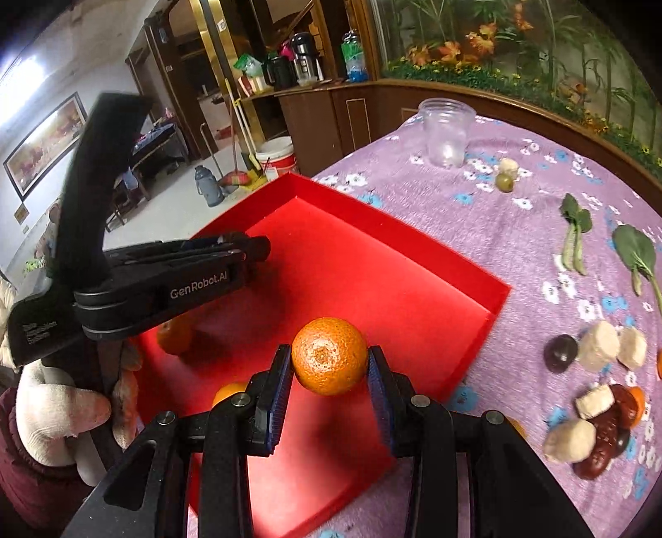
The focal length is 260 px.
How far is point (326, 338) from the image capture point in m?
0.108

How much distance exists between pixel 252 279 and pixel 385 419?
16.7 cm

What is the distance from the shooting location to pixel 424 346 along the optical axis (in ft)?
0.515

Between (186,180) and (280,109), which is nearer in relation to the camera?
(280,109)

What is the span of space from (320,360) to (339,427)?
0.063 m

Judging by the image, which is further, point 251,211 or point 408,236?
point 251,211

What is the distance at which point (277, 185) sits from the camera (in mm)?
250

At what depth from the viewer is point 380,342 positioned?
0.164 metres

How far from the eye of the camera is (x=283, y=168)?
5.495 feet

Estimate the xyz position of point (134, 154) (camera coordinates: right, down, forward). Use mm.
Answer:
(-2410, -1636, 2178)

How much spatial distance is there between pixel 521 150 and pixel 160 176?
4.159 meters

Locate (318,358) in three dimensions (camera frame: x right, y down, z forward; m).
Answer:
(-0.004, 0.031, 0.104)

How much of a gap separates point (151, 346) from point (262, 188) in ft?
0.617

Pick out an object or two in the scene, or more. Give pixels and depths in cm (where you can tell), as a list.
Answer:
- clear cup (447, 133)
- mandarin (329, 361): 10.3 cm
- purple worktop (517, 232): 20.2 cm

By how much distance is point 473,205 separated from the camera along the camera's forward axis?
0.234 metres

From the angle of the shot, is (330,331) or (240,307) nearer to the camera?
(330,331)

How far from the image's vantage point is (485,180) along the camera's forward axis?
0.261m

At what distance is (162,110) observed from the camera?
2778 mm
